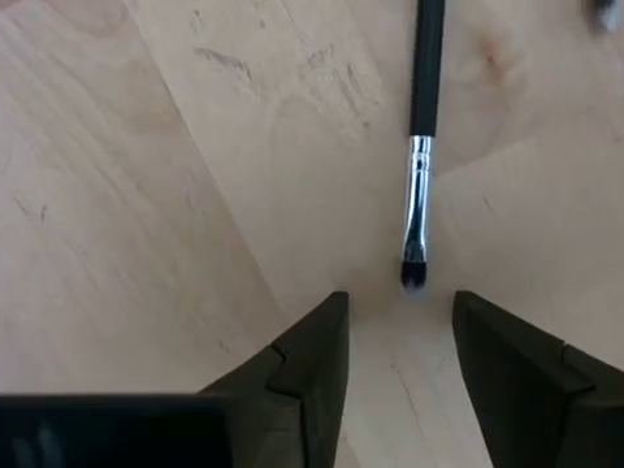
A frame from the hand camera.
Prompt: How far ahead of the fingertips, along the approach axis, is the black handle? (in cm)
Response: 0.7

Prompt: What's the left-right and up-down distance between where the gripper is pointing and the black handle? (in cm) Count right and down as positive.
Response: [0.5, -4.6]

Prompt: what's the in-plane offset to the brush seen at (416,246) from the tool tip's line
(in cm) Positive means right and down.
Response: [0.3, -1.7]

